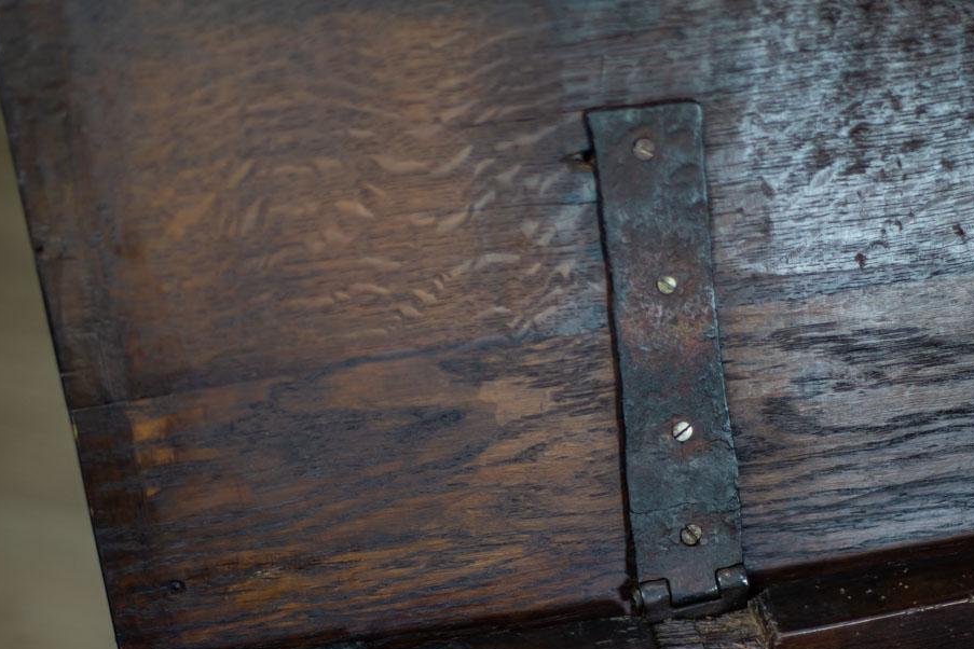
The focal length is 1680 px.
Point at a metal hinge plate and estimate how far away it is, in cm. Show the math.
Pixel: (668, 358)
Opposite edges: (645, 106), (695, 615)
Size in pixels = √((695 - 645)² + (615 - 106)²) = 511 px
Physical size ≈ 16.5 cm
Distance from the camera = focal length · physical size / size in pixels = 1680 · 16.5 / 511 = 54.2 cm
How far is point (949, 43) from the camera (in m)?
0.55
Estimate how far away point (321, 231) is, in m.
0.52
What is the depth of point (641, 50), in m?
0.53
